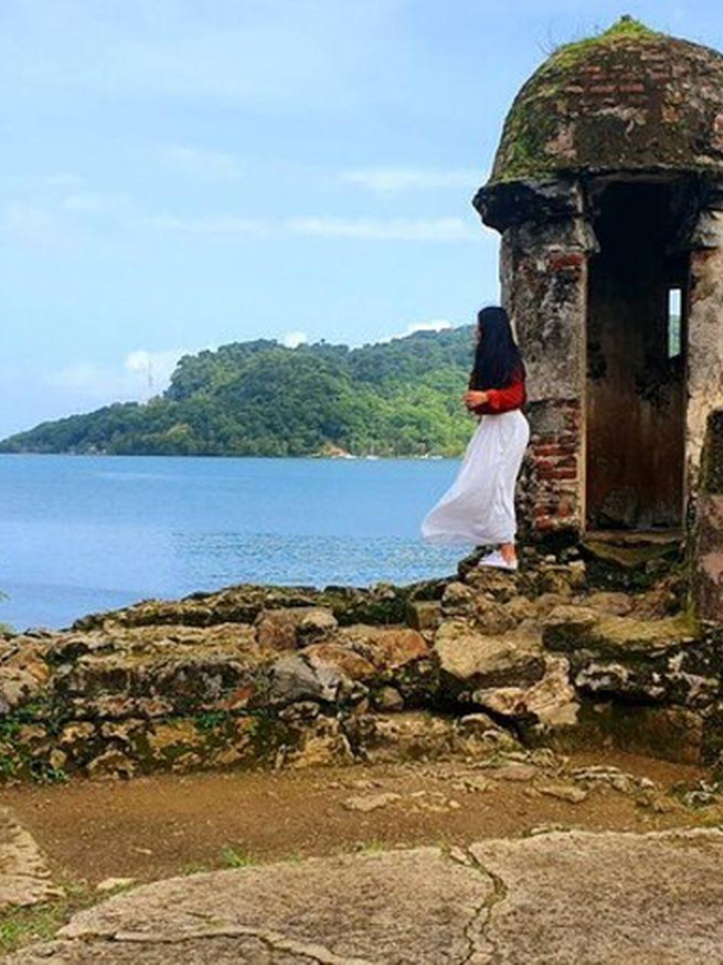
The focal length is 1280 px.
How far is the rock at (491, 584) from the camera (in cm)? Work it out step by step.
Edges: (463, 578), (518, 580)
True size ~ 27.8 cm
Size in the image = sqrt((518 - 463)**2 + (580 - 578)**2) = 55 px
Depth = focal length * true size / size in the image = 1280 * 27.8 / 55 = 647.0 cm
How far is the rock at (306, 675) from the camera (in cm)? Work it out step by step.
Edges: (268, 675), (354, 680)
True size ~ 36.0 cm
Size in the image = sqrt((354 - 268)**2 + (680 - 675)**2) = 86 px
Depth = focal length * true size / size in the image = 1280 * 36.0 / 86 = 535.8 cm
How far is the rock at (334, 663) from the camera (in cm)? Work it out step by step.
Edges: (305, 658), (375, 668)
True size ~ 30.3 cm
Size in the image = sqrt((375 - 305)**2 + (668 - 658)**2) = 71 px
Depth = focal length * true size / size in the image = 1280 * 30.3 / 71 = 546.3 cm
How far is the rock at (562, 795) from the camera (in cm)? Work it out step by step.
Edges: (539, 787), (586, 799)
True size ~ 18.4 cm
Size in the image = sqrt((586 - 539)**2 + (799 - 787)**2) = 49 px
Depth = focal length * true size / size in the image = 1280 * 18.4 / 49 = 480.7 cm
